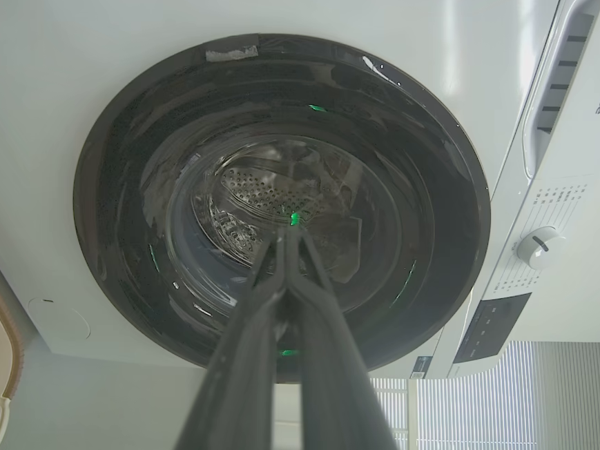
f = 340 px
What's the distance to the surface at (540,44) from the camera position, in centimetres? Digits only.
31.9

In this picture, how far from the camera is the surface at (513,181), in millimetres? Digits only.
404

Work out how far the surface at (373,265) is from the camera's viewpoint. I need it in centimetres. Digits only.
47.3

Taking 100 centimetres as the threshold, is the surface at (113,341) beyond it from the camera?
No

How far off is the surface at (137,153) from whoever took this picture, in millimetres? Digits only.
362

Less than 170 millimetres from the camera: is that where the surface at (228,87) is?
No

